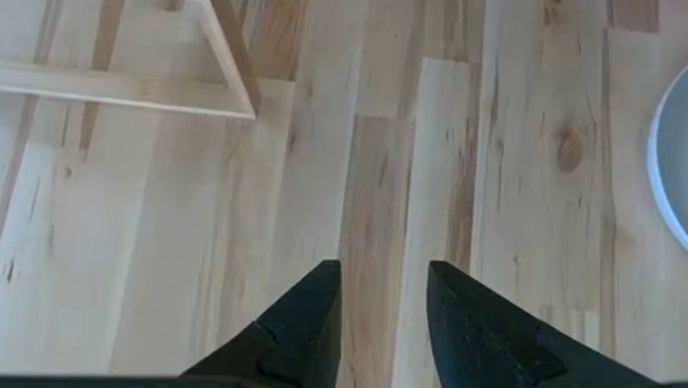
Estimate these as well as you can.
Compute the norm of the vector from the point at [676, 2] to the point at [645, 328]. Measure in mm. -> About 248 mm, straight-line.
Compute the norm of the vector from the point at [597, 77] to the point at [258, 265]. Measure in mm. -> About 278 mm, straight-line.
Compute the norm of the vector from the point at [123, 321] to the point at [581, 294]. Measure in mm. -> About 300 mm, straight-line.
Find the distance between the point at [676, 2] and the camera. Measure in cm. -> Around 36.7 cm.
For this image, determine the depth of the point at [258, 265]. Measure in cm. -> Depth: 31.9 cm.
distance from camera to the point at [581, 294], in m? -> 0.319 m.
